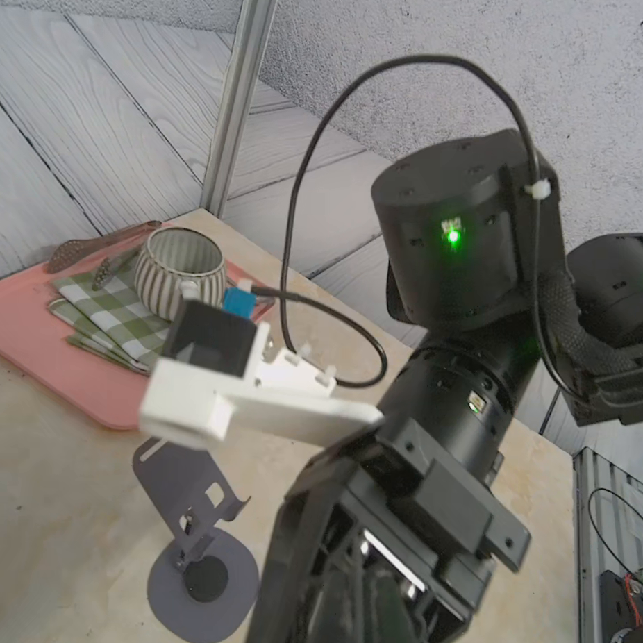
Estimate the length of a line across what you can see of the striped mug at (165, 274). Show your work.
Physical size ≈ 9.7 cm
Opposite edges: (134, 284), (222, 256)
Size in pixels = √((222 − 134)² + (284 − 256)²) = 92 px
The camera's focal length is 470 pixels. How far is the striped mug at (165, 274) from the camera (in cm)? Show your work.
Depth = focal length × physical size ÷ size in pixels = 470 × 9.7 ÷ 92 = 49.6 cm
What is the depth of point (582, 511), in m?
0.61
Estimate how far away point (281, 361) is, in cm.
18.6
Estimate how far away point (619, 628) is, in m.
0.48
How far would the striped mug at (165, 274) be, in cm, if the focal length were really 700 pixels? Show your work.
Depth = focal length × physical size ÷ size in pixels = 700 × 9.7 ÷ 92 = 73.8 cm
